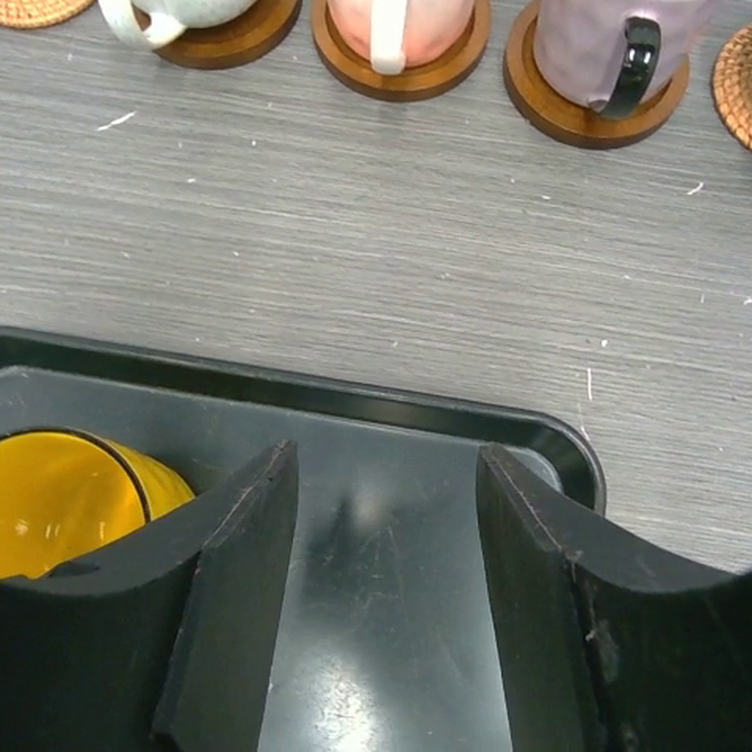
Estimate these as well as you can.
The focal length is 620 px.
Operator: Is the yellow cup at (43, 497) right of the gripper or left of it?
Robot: left
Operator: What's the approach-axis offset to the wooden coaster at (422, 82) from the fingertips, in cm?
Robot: 28.1cm
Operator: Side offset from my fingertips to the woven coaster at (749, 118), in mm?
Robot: right: 212mm
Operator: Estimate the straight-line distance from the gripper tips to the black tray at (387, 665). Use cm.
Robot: 18.5cm
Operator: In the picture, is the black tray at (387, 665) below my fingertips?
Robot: yes
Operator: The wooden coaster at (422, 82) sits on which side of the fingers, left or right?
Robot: right
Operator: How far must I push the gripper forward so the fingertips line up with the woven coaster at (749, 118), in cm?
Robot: 26.9cm
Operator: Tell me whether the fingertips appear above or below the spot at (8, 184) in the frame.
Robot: below
